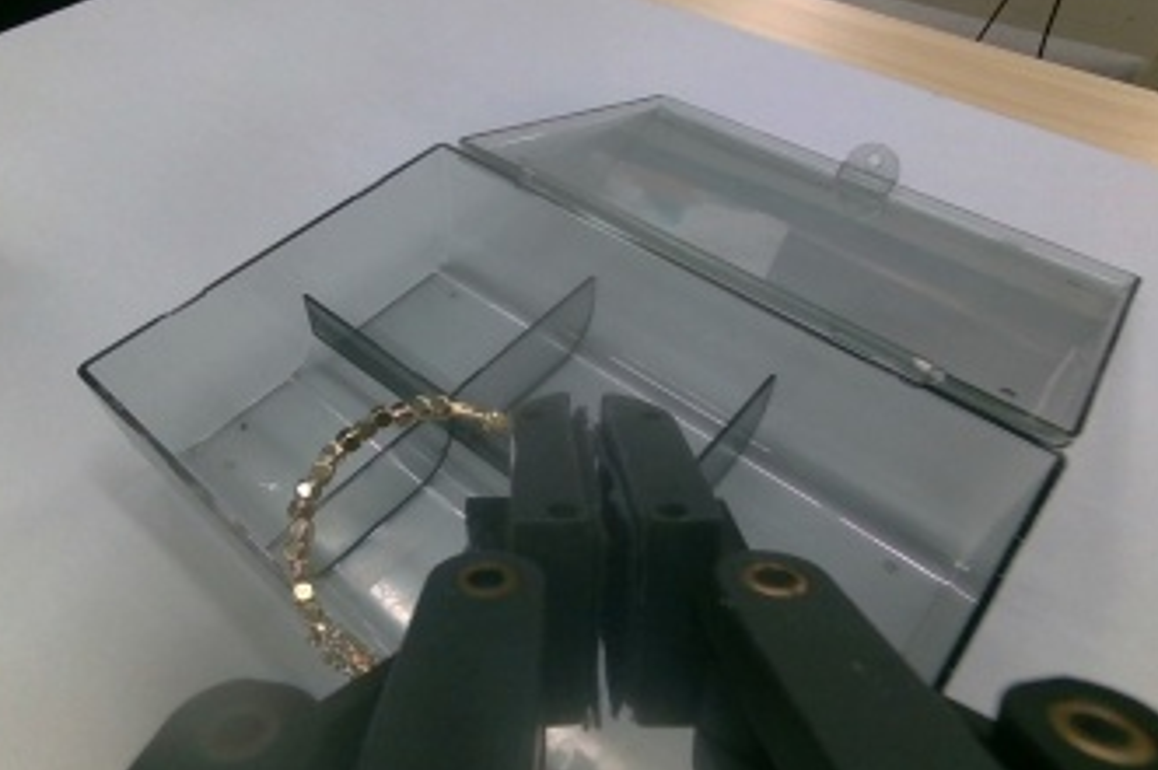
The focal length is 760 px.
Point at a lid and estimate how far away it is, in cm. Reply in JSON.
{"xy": [935, 292], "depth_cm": 24.3}
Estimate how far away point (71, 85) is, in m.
0.349
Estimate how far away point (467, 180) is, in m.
0.233
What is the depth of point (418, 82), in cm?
33.6
